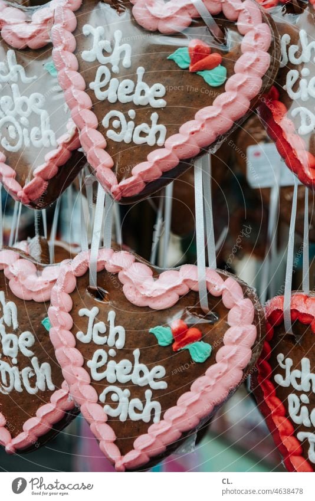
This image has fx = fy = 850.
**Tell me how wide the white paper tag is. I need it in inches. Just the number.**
2.0

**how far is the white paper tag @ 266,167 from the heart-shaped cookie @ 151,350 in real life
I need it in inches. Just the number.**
7.3

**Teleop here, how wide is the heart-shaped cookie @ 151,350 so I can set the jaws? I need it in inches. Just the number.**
6.3

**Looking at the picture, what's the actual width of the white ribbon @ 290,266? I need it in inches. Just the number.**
0.2

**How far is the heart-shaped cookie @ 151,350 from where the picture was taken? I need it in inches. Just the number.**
26.7

